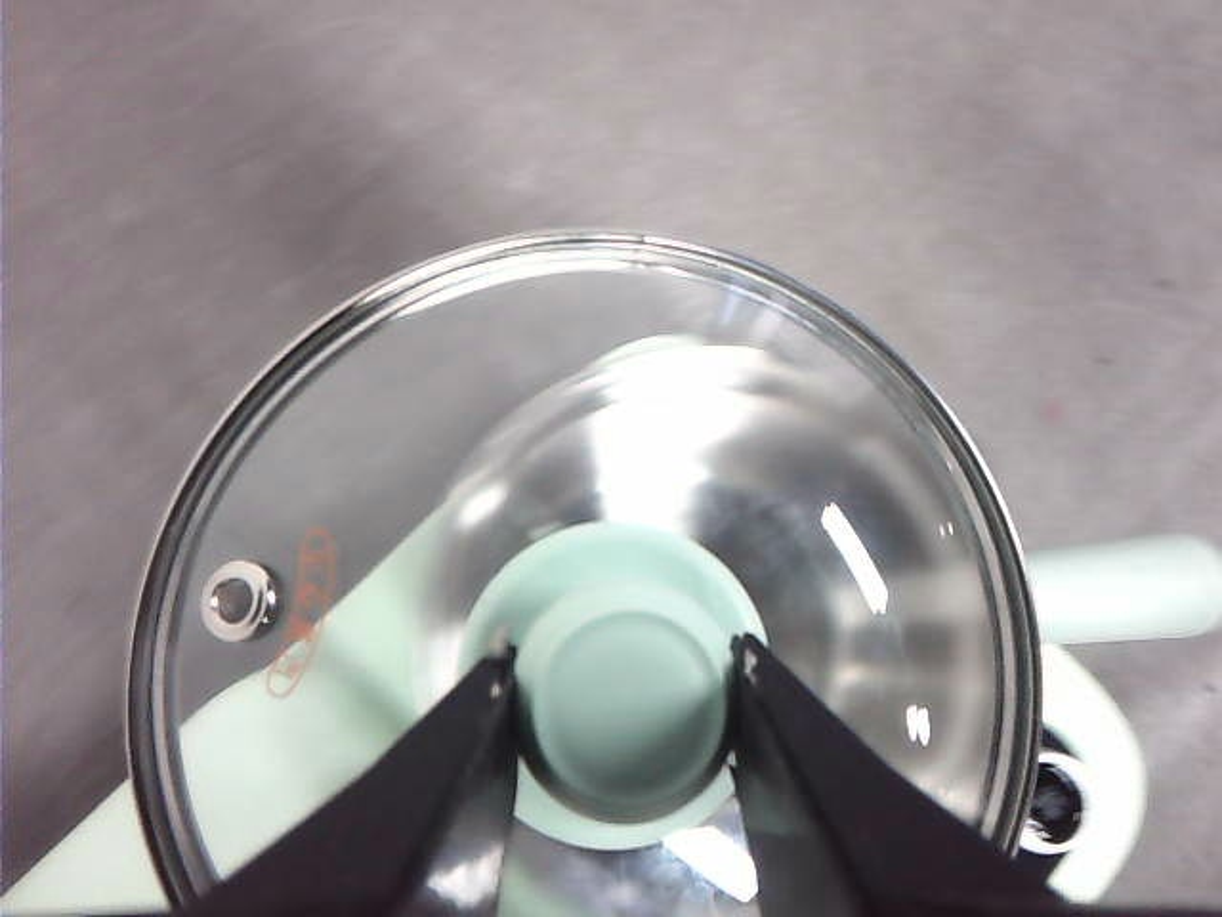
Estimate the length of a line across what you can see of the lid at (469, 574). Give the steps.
Real size ≈ 15.5 cm
Edges: (147, 574), (1020, 574)
Size in pixels = 1020 - 147 = 873 px
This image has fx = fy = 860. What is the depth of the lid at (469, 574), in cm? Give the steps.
Depth = focal length × real size / size in pixels = 860 × 15.5 / 873 = 15.3 cm
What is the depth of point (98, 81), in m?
0.40
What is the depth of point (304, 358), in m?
0.15
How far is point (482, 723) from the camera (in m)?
0.10
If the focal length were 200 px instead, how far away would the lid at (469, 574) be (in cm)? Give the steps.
Depth = focal length × real size / size in pixels = 200 × 15.5 / 873 = 3.6 cm
